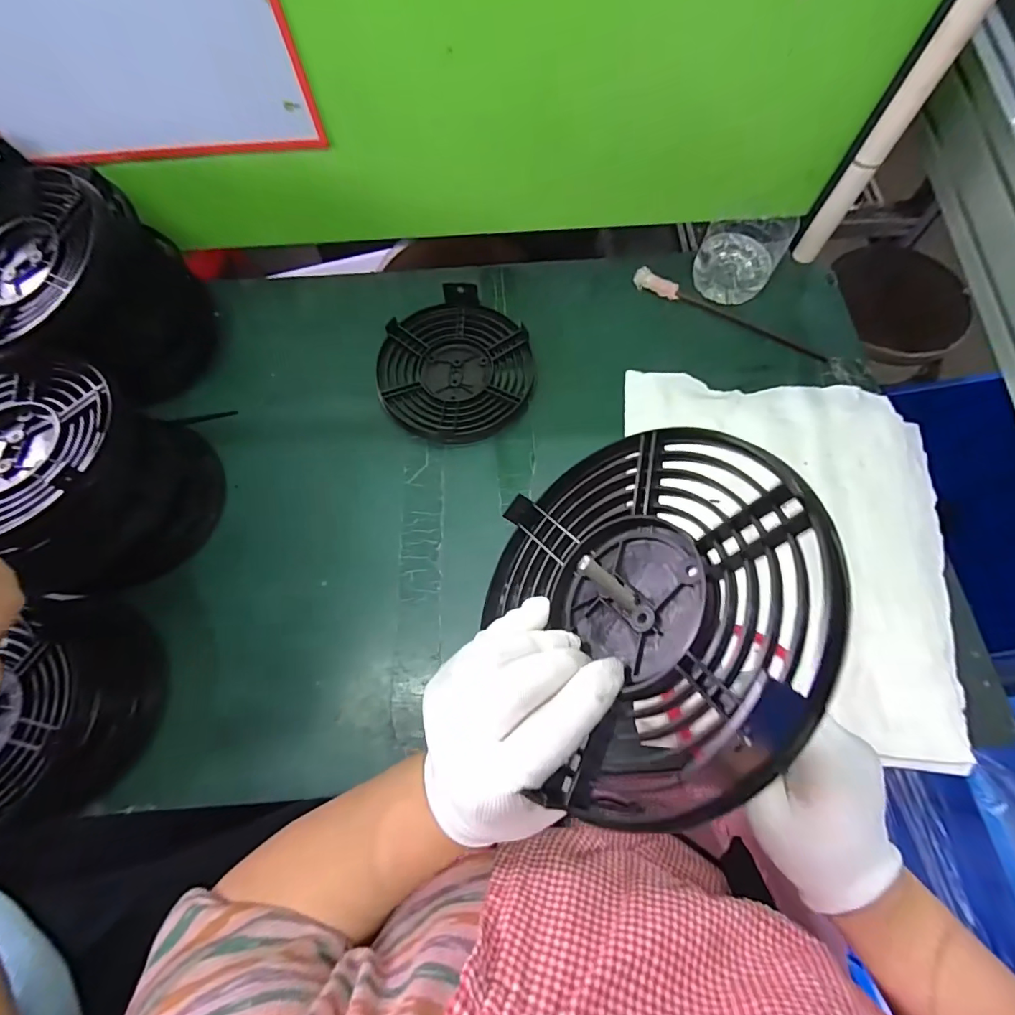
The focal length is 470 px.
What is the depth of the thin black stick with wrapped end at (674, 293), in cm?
59.2
